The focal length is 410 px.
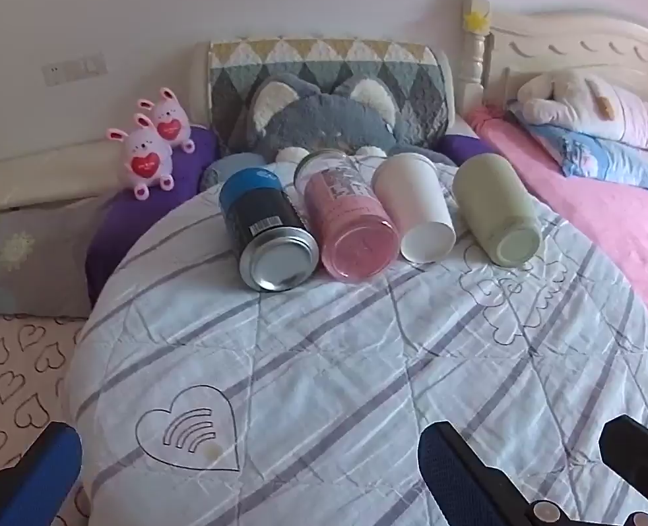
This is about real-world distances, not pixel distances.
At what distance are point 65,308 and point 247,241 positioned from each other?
0.79 meters

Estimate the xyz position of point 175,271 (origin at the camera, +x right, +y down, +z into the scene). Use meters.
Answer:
(-0.132, 0.006, 0.349)

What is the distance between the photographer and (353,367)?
0.28 m

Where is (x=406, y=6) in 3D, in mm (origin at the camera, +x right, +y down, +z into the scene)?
(295, -810, 1086)

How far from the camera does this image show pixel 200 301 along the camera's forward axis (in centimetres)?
31.9

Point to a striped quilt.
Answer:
(323, 403)

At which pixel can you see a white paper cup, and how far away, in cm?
(418, 211), 35.6 cm

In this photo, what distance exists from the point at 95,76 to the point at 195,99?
46.9 cm

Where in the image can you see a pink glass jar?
(349,218)

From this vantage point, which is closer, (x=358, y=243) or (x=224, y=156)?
(x=358, y=243)

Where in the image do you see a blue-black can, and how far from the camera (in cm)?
(266,228), 30.4 cm

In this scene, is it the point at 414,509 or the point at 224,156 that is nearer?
the point at 414,509

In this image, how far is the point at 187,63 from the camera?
1.17 meters

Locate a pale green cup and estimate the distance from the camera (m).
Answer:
(501,208), 0.361 m

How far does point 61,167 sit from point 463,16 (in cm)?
141.7

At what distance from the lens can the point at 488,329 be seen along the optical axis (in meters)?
0.31

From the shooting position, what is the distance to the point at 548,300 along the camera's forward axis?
346mm

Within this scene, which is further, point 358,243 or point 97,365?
point 358,243

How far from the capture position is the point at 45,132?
1.23 meters

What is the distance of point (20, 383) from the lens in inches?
27.17

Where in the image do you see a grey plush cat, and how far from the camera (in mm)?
[323, 122], 963 mm

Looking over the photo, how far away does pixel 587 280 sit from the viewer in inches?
14.71

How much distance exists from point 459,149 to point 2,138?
1.64 meters
